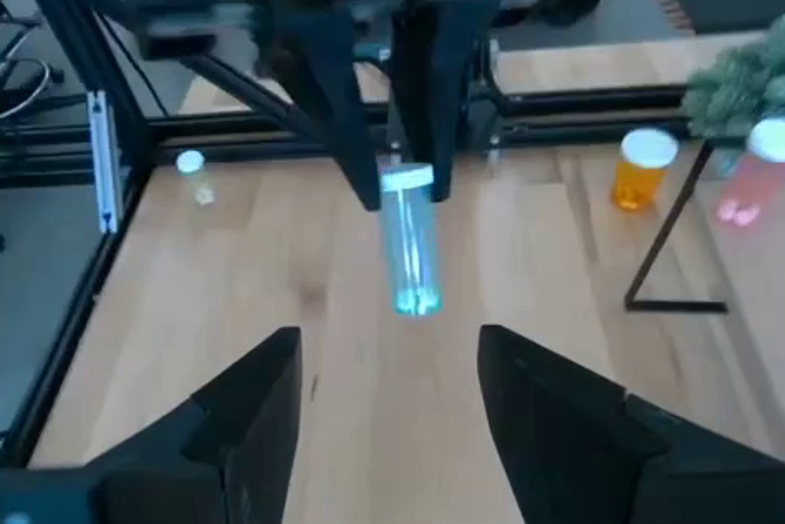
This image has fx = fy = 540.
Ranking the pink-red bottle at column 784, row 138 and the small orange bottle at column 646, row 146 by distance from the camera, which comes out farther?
The small orange bottle.
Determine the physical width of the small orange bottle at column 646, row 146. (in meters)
0.041 m.
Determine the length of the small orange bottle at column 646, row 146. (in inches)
3.1 in.
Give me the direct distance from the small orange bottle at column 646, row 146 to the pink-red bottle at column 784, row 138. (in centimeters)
21.4 cm.
